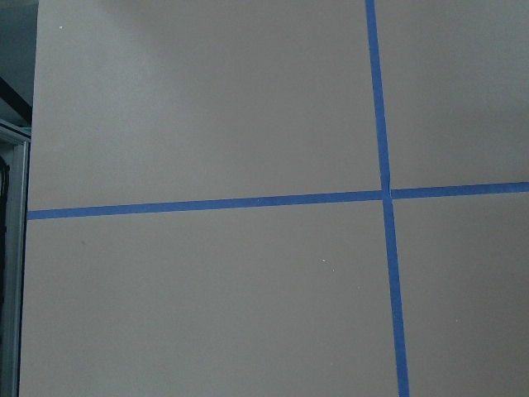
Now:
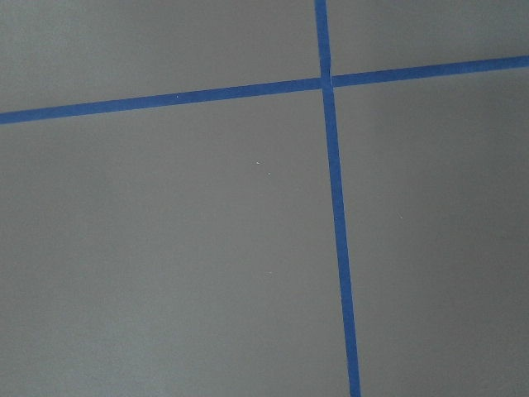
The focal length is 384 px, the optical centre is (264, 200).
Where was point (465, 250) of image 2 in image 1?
[521, 356]
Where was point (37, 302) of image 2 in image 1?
[120, 371]
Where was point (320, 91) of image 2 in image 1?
[380, 201]
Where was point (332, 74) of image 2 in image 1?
[391, 188]
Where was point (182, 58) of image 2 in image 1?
[265, 169]
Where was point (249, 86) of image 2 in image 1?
[319, 194]
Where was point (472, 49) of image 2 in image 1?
[516, 172]
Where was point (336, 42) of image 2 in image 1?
[395, 162]
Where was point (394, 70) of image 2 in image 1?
[446, 187]
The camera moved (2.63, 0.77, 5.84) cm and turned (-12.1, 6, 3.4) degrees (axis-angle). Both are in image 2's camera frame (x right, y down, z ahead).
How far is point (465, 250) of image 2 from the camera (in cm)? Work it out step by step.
Match in image 1: (521, 356)
Lens distortion: small
With the camera's turn undone = (521, 356) rotated by (12.1, -6, -3.4) degrees = (460, 249)
Parallax in x = 460 - 465 = -5 px, too small to triangulate
Estimated depth: about 34.5 cm
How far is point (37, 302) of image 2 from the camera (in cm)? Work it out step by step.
Match in image 1: (120, 371)
Lens distortion: small
With the camera's turn undone = (120, 371) rotated by (12.1, -6, -3.4) degrees = (92, 295)
Parallax in x = 92 - 37 = 55 px
Pixels from centre = 92 - 264 = -172 px
Depth = (focal length * move right - pixels from centre * move ahead) / parallax = (384 * 2.63 - (-172) * 5.84) / 55 = (1009.92 - (-1004.48)) / 55 = 2014.4 / 55 = 36.6 cm
